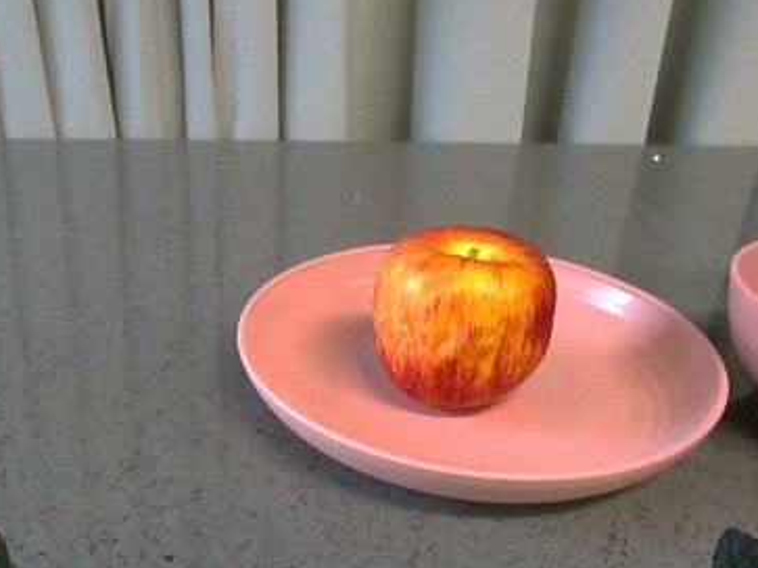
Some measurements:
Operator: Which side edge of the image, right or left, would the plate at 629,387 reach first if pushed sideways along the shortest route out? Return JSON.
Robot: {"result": "right"}
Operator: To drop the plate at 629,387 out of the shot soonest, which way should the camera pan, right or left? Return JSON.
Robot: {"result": "left"}
